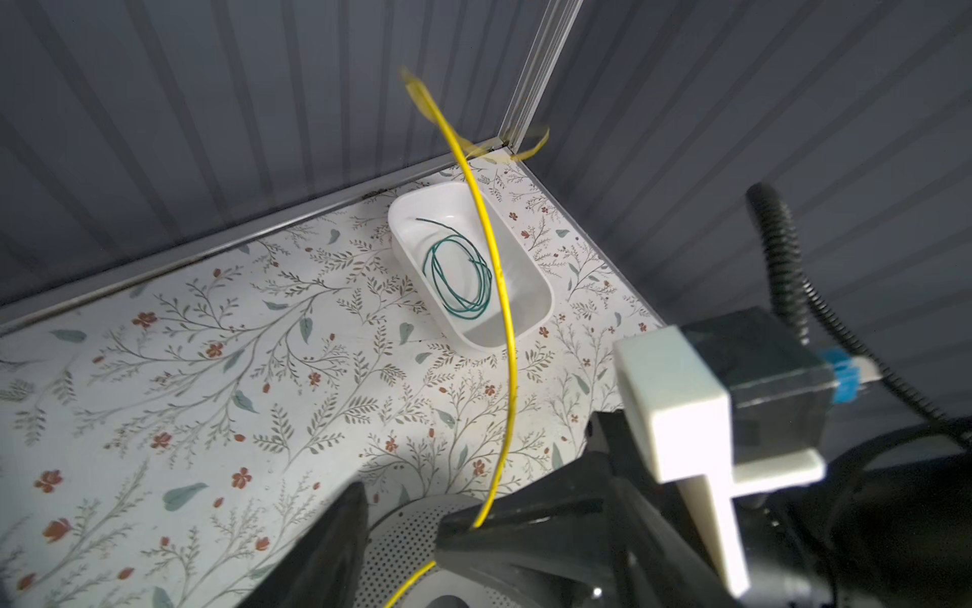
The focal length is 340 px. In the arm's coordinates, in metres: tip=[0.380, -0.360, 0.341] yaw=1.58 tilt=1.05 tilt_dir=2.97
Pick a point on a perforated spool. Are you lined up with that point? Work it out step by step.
Perforated spool: pixel (403, 535)
Where the gripper would land if it went straight down: (397, 523)
Error right in the picture: about 0.006 m
Error up in the picture: about -0.009 m
Picture right, in the arm's axes = (cos(yaw), sin(yaw)) = (cos(1.58), sin(1.58)) = (-0.009, 1.000)
Picture up, in the arm's axes = (-sin(yaw), cos(yaw)) = (-1.000, -0.009)
Move = error right * picture right + error up * picture up = 0.006 * (-0.009, 1.000) + (-0.009) * (-1.000, -0.009) = (0.009, 0.006) m
Goal = tip + move = (0.380, -0.360) + (0.009, 0.006) = (0.389, -0.354) m
Distance to move = sqrt(0.009^2 + 0.006^2) = 0.011 m
Lined up (within 0.02 m)? 0.011 < 0.02, so yes
